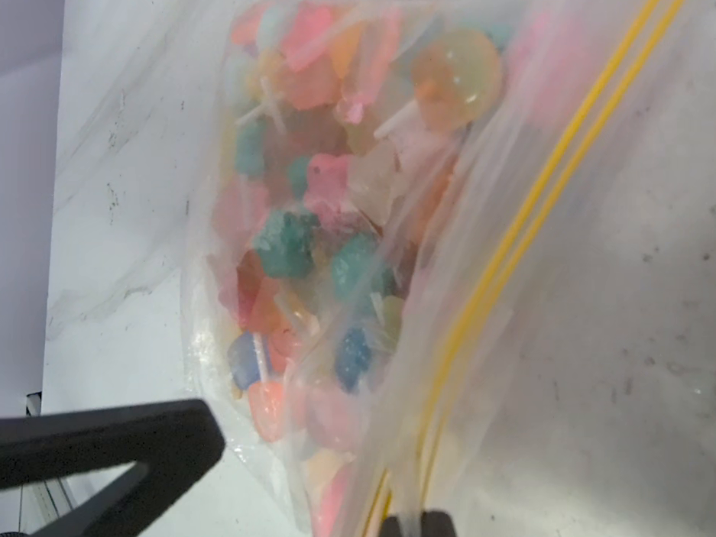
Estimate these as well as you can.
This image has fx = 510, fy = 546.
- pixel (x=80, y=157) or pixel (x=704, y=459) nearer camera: pixel (x=704, y=459)
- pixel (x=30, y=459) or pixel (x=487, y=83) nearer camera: pixel (x=30, y=459)
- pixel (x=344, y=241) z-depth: 162 millimeters
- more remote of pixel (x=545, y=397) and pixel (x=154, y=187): pixel (x=154, y=187)
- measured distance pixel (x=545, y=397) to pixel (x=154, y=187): 267 millimeters
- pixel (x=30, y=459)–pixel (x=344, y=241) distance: 91 millimeters
